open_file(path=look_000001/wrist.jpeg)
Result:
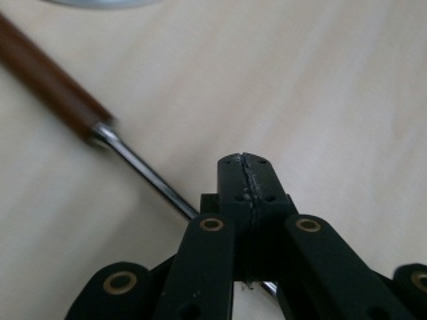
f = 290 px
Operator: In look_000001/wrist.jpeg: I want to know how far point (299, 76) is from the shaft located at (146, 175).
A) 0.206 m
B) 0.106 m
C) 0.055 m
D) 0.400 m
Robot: B
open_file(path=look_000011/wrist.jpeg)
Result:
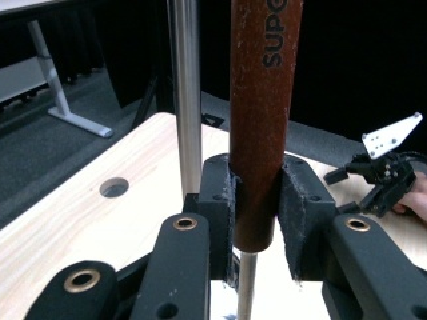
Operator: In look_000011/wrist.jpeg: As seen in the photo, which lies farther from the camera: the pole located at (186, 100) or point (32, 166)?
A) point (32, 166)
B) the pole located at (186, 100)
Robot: A
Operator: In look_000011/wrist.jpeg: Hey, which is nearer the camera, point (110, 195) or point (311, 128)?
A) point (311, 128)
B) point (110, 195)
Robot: B
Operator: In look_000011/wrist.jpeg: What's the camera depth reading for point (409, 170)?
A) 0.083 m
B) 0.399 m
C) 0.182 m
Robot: B
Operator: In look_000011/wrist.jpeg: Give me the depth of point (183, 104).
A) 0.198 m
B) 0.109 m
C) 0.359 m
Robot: A
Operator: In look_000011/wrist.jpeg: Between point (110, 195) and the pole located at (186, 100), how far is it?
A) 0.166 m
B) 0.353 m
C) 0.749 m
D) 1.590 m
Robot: B
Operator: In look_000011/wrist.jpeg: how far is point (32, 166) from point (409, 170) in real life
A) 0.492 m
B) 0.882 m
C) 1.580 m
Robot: C
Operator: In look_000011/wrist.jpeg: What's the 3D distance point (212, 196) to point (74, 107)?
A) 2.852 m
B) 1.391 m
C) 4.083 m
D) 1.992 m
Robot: D
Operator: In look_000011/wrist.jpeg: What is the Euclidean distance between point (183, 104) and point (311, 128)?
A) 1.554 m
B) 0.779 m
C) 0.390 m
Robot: A
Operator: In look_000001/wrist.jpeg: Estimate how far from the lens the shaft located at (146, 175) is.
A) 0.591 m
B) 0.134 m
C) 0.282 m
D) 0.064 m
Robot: B
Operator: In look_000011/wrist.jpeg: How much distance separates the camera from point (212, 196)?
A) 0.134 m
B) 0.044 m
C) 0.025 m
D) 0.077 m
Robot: D
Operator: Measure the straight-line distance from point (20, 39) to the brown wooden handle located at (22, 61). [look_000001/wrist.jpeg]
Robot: 0.013 m
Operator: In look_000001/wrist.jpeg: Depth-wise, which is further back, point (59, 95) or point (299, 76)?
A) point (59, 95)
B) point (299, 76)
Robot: B
